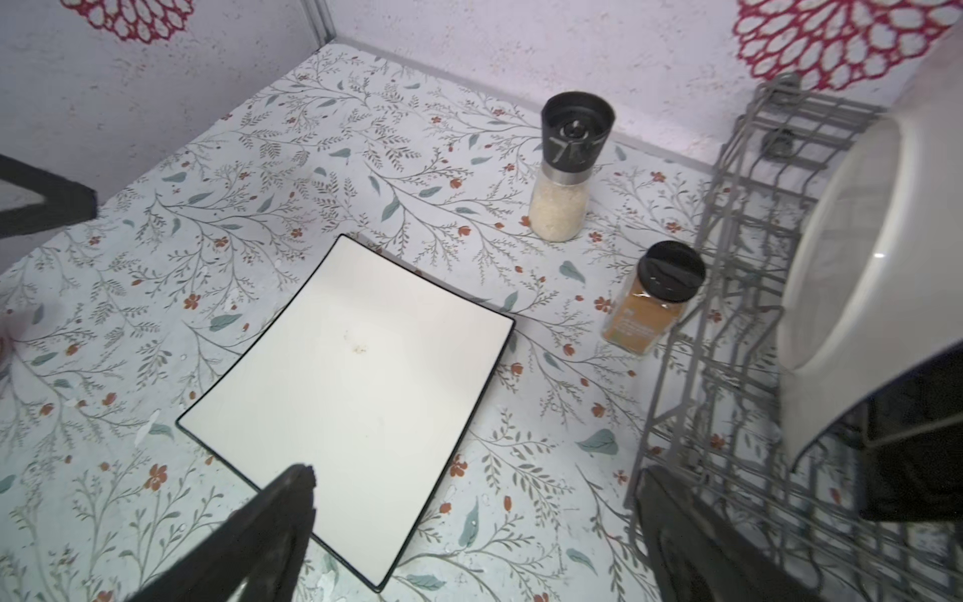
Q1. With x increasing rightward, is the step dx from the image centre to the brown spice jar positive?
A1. Yes

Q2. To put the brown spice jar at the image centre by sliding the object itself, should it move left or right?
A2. Left

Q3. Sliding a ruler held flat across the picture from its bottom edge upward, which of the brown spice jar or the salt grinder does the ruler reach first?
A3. The brown spice jar

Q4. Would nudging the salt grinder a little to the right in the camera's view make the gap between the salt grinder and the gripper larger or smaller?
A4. Larger

